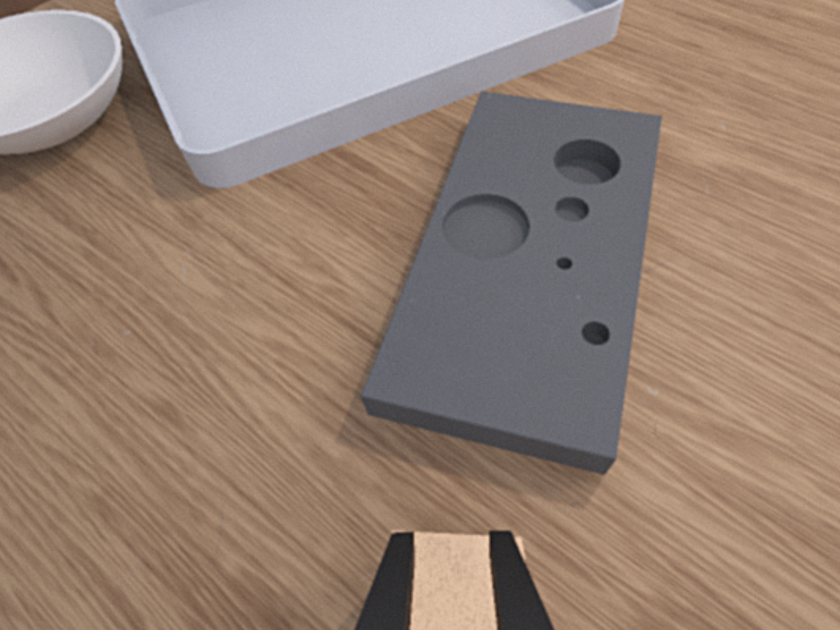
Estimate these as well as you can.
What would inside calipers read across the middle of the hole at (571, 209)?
1.6 centimetres.

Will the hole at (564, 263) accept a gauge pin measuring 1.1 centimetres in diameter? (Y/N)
N.

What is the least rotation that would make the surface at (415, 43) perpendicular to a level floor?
90 deg.

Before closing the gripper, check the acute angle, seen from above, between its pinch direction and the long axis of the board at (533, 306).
73 deg.

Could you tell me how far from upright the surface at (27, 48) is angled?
40 deg.

